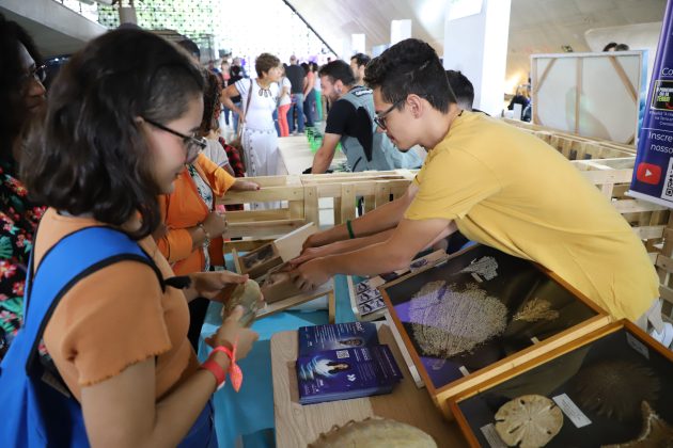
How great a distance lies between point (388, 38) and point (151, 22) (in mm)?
11239

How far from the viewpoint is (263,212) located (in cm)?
218

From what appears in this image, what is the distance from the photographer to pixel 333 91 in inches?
143

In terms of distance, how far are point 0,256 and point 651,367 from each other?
132 centimetres

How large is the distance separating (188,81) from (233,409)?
88 cm

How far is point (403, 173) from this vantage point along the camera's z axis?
7.66 ft

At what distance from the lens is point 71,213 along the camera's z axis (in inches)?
26.9

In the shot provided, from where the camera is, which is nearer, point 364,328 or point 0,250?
point 0,250

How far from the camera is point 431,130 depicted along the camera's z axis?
1.41 metres

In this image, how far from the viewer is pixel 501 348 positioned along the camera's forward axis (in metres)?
0.89

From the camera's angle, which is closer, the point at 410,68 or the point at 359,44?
the point at 410,68

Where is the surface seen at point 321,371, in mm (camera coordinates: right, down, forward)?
(-37, 354, 1076)

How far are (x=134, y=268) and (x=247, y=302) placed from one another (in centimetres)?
57

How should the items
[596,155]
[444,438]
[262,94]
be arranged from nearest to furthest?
[444,438], [596,155], [262,94]

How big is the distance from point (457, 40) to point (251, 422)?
5.22m

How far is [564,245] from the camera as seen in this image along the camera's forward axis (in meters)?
1.23

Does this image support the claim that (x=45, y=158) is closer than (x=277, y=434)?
Yes

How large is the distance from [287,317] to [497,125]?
2.97 ft

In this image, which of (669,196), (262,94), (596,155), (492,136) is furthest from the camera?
(262,94)

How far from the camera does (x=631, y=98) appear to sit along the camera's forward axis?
2918 mm

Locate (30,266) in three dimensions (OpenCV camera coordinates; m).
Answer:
(-0.52, 0.07, 0.77)

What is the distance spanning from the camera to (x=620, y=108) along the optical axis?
10.00ft

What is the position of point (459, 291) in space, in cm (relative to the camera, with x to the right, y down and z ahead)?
(30, 17, 110)
